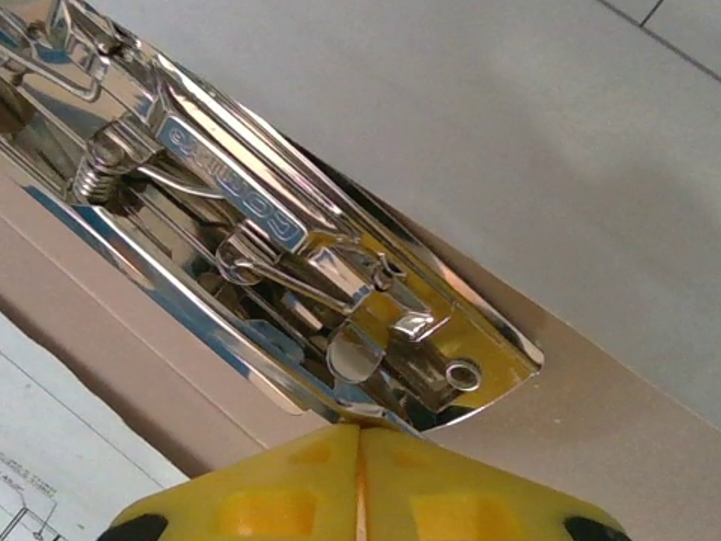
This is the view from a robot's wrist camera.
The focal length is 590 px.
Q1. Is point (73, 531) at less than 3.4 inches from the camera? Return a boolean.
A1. false

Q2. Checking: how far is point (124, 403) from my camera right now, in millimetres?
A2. ~126 millimetres

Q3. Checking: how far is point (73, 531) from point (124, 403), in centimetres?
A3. ~6.5 centimetres

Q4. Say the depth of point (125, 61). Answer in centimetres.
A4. ~8.2 centimetres

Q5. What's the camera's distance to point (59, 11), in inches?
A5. ~3.2 inches

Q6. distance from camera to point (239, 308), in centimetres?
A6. ~9.3 centimetres

